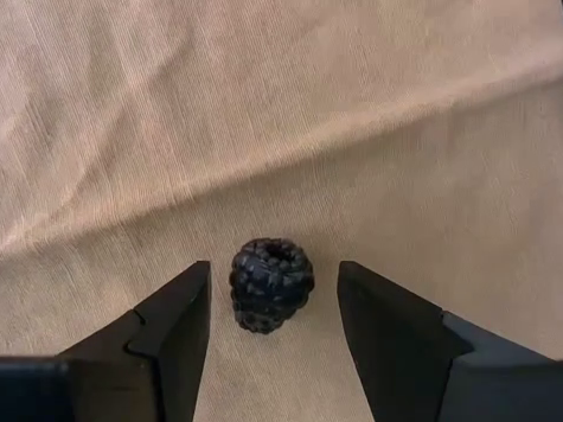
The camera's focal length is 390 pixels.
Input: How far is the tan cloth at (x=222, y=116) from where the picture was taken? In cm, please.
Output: 10.9 centimetres
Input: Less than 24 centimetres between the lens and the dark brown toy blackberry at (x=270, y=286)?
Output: Yes
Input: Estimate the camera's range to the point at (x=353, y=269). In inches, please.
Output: 4.0 inches
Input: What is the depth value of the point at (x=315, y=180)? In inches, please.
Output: 4.5 inches
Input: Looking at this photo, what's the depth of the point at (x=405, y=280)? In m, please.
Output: 0.120 metres
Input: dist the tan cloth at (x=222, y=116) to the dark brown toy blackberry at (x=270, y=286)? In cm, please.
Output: 5.0 centimetres
